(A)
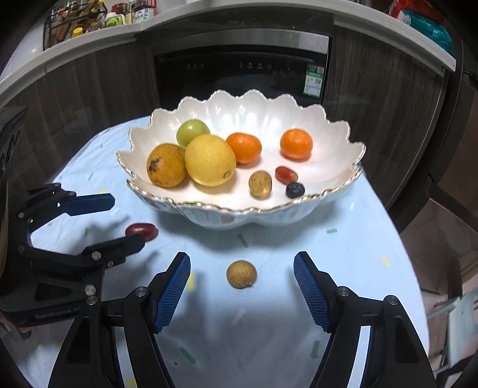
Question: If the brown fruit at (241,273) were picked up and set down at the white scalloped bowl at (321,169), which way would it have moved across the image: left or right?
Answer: Right.

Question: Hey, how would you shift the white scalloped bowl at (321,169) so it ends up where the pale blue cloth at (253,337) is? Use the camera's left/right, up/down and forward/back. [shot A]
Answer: Left: 0.092 m, down: 0.142 m, back: 0.105 m.

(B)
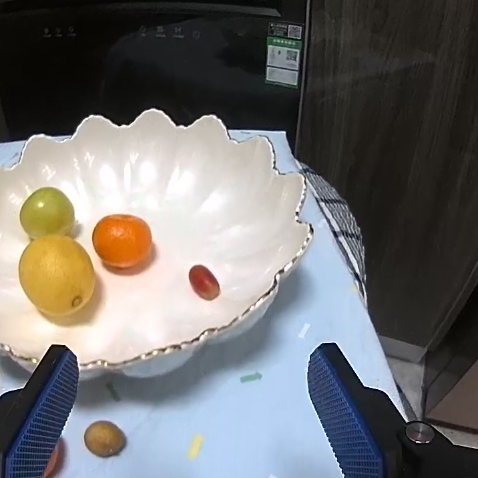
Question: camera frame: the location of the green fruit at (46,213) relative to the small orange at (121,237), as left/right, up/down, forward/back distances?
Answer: Left: 0.067 m, up: 0.020 m, forward: 0.022 m.

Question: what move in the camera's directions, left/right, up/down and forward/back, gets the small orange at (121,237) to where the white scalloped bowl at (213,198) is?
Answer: Right: 0.072 m, up: 0.035 m, forward: 0.065 m.

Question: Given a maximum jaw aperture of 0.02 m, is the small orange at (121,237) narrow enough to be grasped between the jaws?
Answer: No.

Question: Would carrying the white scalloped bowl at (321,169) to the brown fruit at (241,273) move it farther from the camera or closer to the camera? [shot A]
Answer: Closer.

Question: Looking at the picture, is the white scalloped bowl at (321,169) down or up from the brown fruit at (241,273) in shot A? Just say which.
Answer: Up.

